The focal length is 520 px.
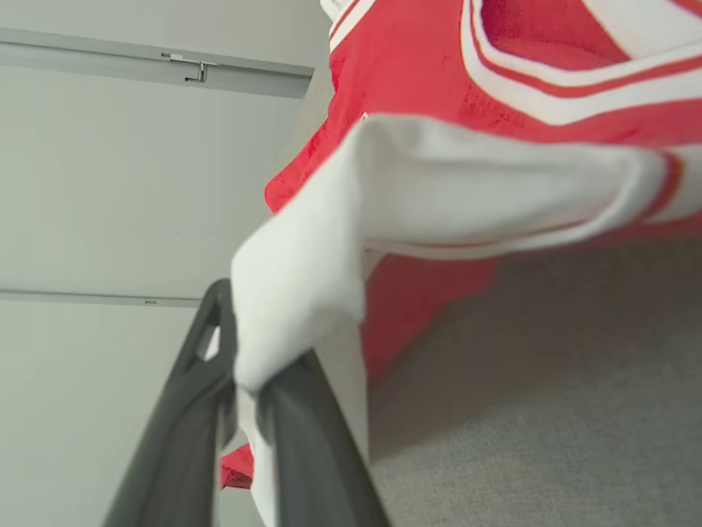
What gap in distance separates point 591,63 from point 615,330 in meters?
0.076

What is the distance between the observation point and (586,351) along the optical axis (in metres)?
0.177

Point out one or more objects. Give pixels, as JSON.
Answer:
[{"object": "white sleeve cloth", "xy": [355, 222]}]

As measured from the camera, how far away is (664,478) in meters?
0.161

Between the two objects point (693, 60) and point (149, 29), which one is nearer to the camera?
point (693, 60)

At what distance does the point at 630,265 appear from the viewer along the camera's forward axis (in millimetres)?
161

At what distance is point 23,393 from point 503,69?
4.100 feet

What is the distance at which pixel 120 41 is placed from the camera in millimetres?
642

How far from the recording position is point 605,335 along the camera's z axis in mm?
170

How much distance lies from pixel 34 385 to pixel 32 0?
0.885 metres

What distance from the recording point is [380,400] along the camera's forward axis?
29.1 cm

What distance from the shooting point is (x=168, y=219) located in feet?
3.306

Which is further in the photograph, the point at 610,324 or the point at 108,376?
the point at 108,376

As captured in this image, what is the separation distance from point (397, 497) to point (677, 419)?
0.567 ft

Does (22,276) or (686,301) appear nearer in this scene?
(686,301)

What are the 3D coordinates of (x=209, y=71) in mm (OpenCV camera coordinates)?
(-200, -279, 724)

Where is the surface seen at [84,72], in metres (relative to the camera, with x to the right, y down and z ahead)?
(-0.361, -0.266, 0.653)

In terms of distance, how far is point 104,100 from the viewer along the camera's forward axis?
705mm
